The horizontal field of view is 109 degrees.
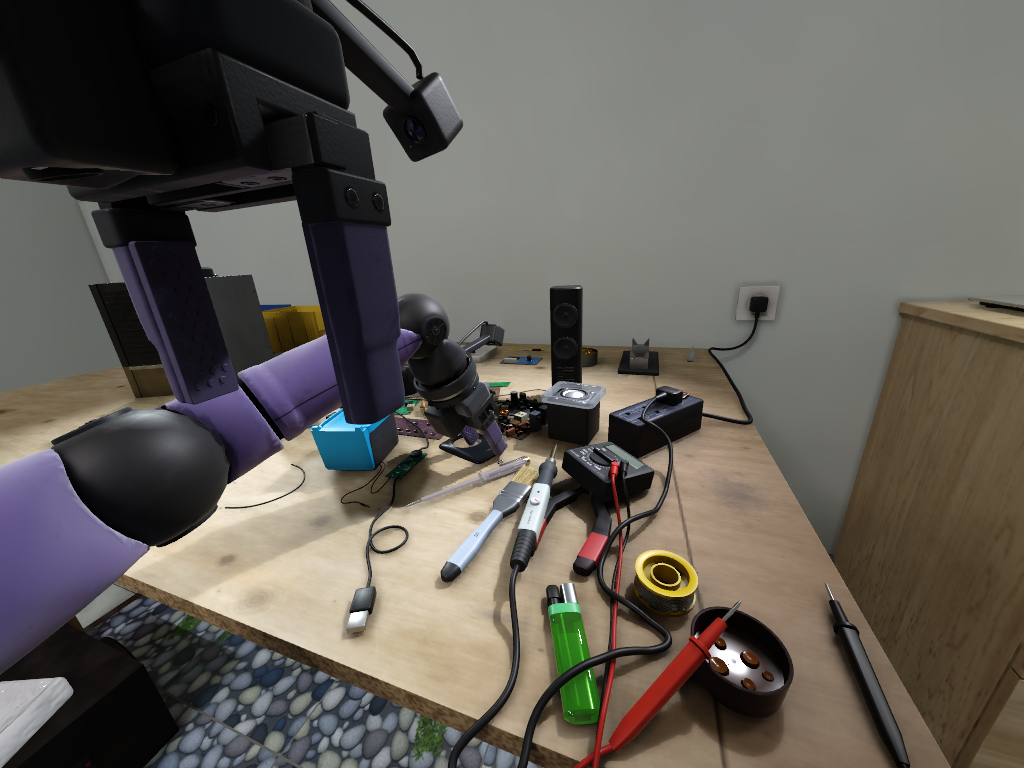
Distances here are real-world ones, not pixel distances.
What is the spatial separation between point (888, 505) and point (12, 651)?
124.9 centimetres

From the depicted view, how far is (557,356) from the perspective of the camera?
59.7cm

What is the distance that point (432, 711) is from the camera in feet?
0.703

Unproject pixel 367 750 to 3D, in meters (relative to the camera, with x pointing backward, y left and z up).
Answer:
(-0.750, 0.296, -0.751)

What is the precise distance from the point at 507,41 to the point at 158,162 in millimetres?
1142

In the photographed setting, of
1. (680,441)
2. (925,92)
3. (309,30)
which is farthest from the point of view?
(925,92)

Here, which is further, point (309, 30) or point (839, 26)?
point (839, 26)

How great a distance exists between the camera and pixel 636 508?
358mm

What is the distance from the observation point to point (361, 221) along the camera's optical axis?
0.090 meters

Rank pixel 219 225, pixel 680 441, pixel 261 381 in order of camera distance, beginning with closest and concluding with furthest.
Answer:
1. pixel 261 381
2. pixel 680 441
3. pixel 219 225

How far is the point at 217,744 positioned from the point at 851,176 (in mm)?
1794

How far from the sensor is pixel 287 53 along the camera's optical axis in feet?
0.274

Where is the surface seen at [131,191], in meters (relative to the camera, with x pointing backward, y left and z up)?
(-0.094, 0.098, 0.049)

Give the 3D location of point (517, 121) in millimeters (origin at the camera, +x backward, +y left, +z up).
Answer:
(-947, -14, 679)

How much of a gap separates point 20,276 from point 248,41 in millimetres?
2478

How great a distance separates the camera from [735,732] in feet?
0.622

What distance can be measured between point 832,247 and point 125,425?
115.9 cm

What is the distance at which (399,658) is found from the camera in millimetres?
235

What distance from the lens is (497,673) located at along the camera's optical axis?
223 mm

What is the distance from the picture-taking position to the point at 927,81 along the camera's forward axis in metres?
0.691

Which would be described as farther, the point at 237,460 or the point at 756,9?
the point at 756,9

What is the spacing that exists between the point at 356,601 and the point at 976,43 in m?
1.281

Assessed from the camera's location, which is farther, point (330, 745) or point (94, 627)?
point (94, 627)
